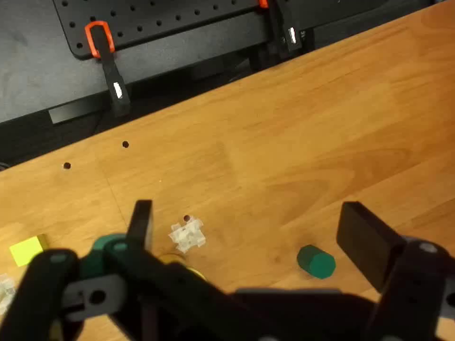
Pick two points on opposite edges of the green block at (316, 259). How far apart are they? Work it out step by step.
Physical span ≈ 3.6 cm
Edges: (309, 273), (322, 250)
Apparent span = √((322 - 309)² + (273 - 250)²) = 26 px
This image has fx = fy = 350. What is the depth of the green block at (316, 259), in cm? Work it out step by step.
Depth = focal length × physical span / apparent span = 350 × 3.6 / 26 = 48.5 cm
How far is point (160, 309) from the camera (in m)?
0.093
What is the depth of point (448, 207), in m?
0.555
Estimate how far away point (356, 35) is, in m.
0.509
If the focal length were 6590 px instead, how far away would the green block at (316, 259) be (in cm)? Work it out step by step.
Depth = focal length × physical span / apparent span = 6590 × 3.6 / 26 = 912.5 cm
